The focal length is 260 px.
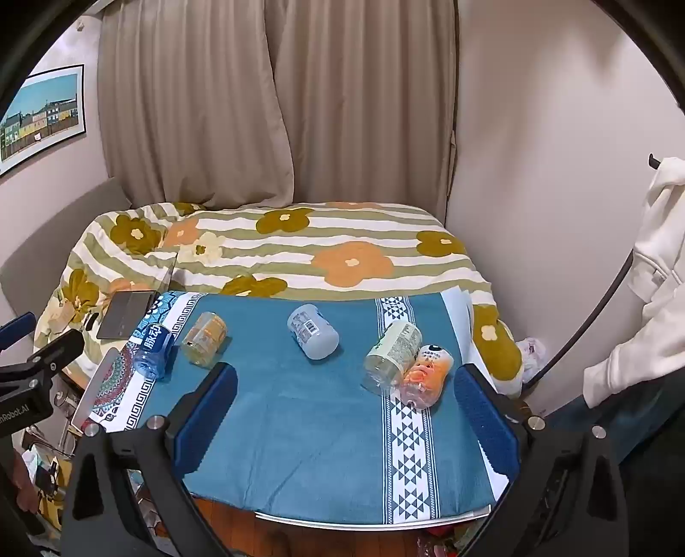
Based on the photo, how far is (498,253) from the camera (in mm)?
986

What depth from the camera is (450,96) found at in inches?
41.74

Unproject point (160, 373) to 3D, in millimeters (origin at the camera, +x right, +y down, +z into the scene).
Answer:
(-316, 142, 359)

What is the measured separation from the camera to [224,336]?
43.9 cm

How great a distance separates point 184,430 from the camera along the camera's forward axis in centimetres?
6.4

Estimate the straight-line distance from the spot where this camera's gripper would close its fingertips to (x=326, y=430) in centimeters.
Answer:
25.7

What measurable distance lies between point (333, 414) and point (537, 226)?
0.892 metres

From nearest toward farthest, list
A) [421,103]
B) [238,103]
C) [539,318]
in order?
[539,318]
[238,103]
[421,103]

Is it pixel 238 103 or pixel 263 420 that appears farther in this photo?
pixel 238 103

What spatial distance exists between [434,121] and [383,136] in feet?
1.045

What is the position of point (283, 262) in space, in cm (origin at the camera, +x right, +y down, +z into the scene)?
(-22.6, -11.0, 97.5)

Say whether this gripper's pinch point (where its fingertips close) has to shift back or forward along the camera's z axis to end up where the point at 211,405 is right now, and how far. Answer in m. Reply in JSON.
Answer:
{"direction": "back", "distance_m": 0.045}

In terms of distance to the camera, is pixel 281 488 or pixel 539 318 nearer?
pixel 281 488

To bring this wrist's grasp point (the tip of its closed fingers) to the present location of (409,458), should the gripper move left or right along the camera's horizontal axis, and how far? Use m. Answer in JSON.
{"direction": "right", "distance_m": 0.088}

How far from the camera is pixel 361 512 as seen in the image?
0.776ft

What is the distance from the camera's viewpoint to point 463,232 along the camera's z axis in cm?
128.1

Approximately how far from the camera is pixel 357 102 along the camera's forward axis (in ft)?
3.785

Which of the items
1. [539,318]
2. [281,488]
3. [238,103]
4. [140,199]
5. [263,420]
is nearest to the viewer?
[281,488]

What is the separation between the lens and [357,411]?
35.5 cm

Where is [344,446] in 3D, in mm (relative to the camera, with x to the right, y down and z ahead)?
(2, 209, 312)

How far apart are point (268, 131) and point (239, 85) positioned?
0.337 m

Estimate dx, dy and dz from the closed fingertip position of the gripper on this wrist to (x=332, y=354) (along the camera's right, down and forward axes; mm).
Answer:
(-19, 70, 305)

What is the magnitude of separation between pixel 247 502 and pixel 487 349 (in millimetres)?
588

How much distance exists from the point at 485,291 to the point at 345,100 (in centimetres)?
120.3

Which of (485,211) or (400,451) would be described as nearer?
(400,451)

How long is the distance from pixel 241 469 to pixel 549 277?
96.6 centimetres

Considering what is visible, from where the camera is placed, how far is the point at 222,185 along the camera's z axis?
1.397 metres
